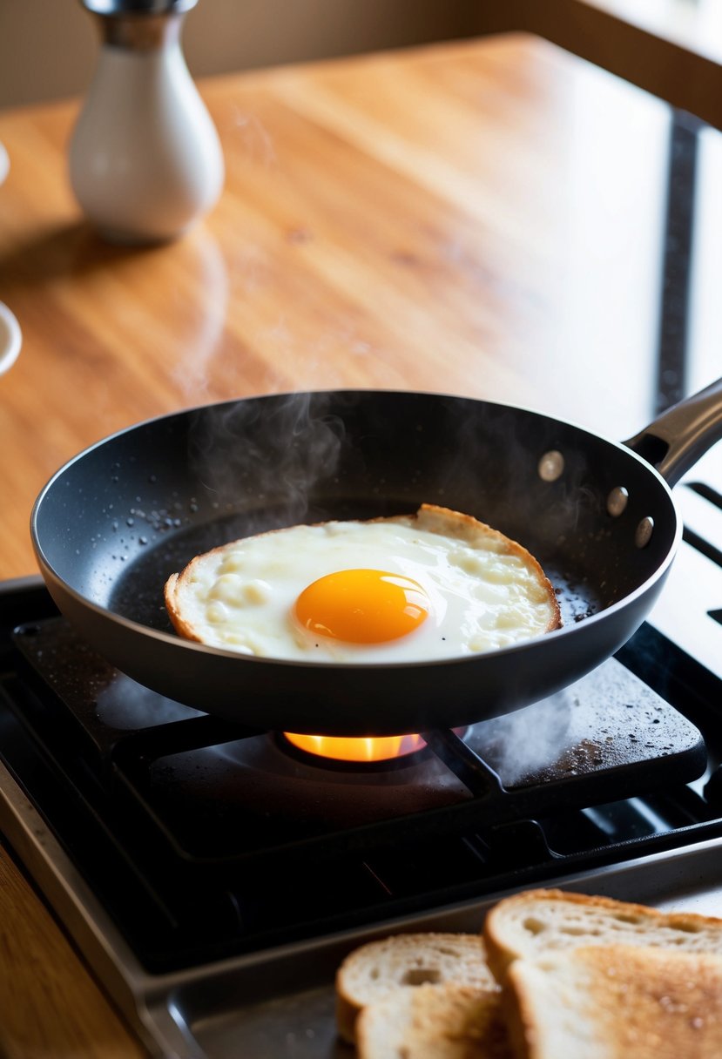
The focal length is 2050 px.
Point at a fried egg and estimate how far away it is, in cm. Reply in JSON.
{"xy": [365, 590], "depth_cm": 69.0}
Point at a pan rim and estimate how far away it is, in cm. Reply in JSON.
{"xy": [310, 663], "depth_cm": 58.9}
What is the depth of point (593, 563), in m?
0.744
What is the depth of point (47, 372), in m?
0.959
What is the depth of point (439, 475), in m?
0.791
